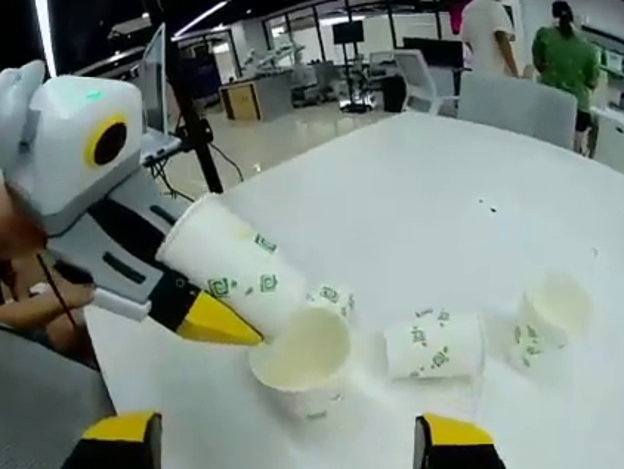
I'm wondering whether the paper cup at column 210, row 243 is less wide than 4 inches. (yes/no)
yes

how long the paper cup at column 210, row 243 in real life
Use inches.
approx. 3.3 inches

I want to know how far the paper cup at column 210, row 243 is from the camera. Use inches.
approx. 6.7 inches

